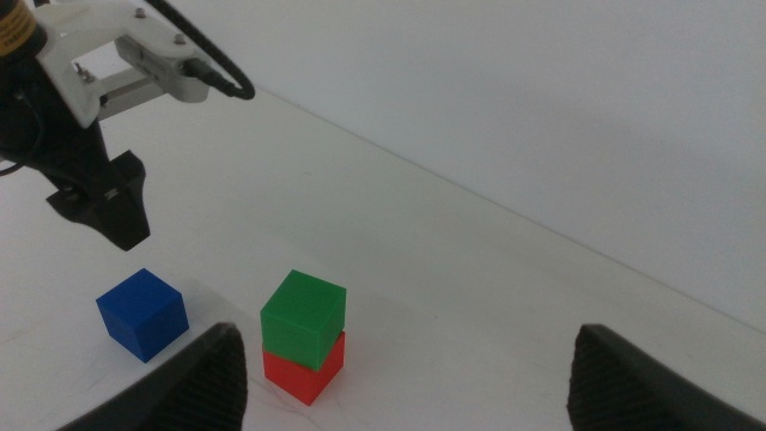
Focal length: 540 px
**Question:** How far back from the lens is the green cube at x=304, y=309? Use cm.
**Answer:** 42.0 cm

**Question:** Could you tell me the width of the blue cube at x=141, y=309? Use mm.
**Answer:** 71 mm

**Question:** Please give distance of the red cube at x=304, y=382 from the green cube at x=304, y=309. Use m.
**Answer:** 0.072 m

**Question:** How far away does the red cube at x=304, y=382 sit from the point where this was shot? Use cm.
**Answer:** 45.0 cm

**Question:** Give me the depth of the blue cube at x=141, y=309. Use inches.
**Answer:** 18.1 in

